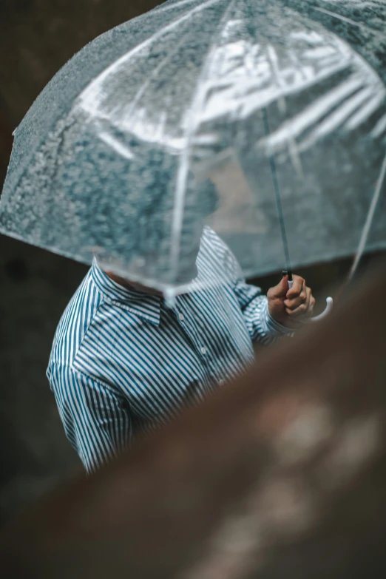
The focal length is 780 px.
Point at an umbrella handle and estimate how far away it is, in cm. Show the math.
Pixel: (326, 309)
Edges: (288, 282), (328, 313)
Span in the image = sqrt((328 - 288)^2 + (313 - 282)^2) = 51 px
True span: about 11.2 cm
Distance from the camera = focal length * true span / span in the image = 780 * 11.2 / 51 = 171.3 cm
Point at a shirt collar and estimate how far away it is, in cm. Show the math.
Pixel: (128, 296)
Edges: (91, 273), (159, 316)
Span in the image = sqrt((159 - 91)^2 + (316 - 273)^2) = 80 px
True span: about 16.7 cm
Distance from the camera = focal length * true span / span in the image = 780 * 16.7 / 80 = 162.8 cm
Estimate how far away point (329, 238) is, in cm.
123.0
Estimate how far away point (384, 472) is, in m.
0.76
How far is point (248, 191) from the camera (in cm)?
120.6
